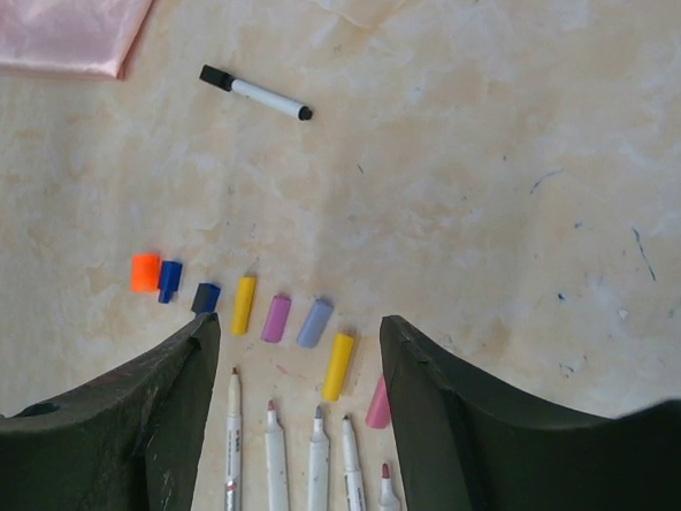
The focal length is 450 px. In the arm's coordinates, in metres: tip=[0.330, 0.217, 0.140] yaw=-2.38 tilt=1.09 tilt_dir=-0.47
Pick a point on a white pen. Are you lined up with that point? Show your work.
White pen: pixel (319, 441)
Going straight down, the gripper lands at: (423, 319)
Error right in the picture ≈ -0.066 m
Error up in the picture ≈ -0.075 m
Picture right, in the arm's axes = (cos(yaw), sin(yaw)) = (cos(-2.38), sin(-2.38)) = (-0.724, -0.690)
Picture up, in the arm's axes = (-sin(yaw), cos(yaw)) = (0.690, -0.724)
Move = error right * picture right + error up * picture up = -0.066 * (-0.724, -0.690) + (-0.075) * (0.690, -0.724) = (-0.004, 0.100) m
Goal = tip + move = (0.330, 0.217) + (-0.004, 0.100) = (0.326, 0.317) m
Length of the move = sqrt((-0.004)^2 + 0.100^2) = 0.100 m
Lined up (within 0.02 m)? 0.100 >= 0.02, so no
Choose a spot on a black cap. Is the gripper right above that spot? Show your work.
Black cap: pixel (212, 75)
Going straight down, the gripper lands at: (423, 319)
Error right in the picture ≈ -0.149 m
Error up in the picture ≈ 0.178 m
Picture right, in the arm's axes = (cos(yaw), sin(yaw)) = (cos(-2.38), sin(-2.38)) = (-0.724, -0.690)
Picture up, in the arm's axes = (-sin(yaw), cos(yaw)) = (0.690, -0.724)
Move = error right * picture right + error up * picture up = -0.149 * (-0.724, -0.690) + 0.178 * (0.690, -0.724) = (0.231, -0.026) m
Goal = tip + move = (0.330, 0.217) + (0.231, -0.026) = (0.561, 0.191) m
Length of the move = sqrt(0.231^2 + (-0.026)^2) = 0.232 m
Lined up (within 0.02 m)? 0.232 >= 0.02, so no
